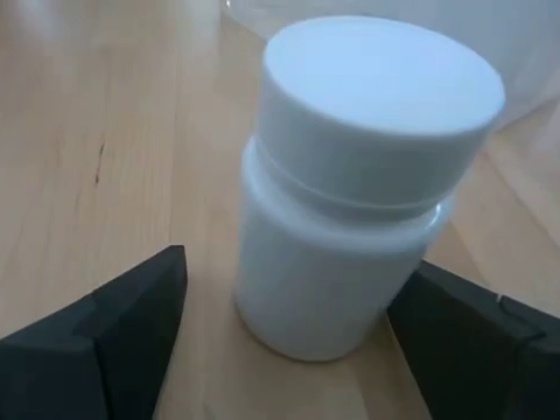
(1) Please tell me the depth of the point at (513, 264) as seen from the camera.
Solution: About 11.9 cm
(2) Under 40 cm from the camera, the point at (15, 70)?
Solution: Yes
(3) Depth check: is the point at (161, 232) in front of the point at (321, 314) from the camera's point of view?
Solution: No
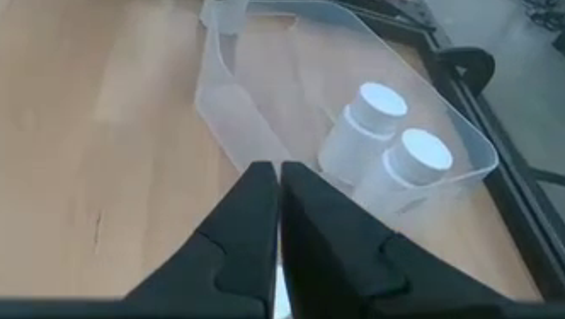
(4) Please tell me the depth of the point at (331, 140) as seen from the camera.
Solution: About 42.1 cm
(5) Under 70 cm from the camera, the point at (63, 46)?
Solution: Yes
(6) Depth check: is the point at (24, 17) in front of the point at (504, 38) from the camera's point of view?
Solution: Yes
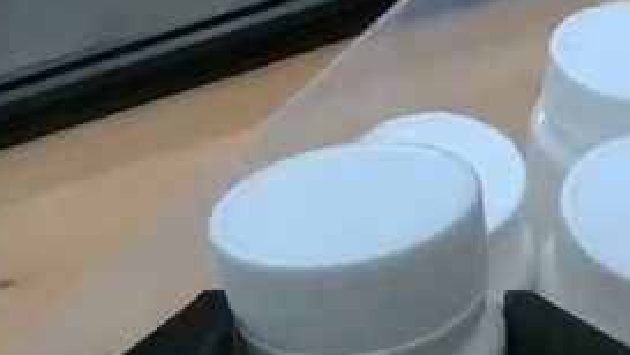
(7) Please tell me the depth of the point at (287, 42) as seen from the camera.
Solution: About 29.1 cm
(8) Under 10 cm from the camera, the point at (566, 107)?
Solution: No
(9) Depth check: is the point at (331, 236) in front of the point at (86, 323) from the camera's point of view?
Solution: Yes
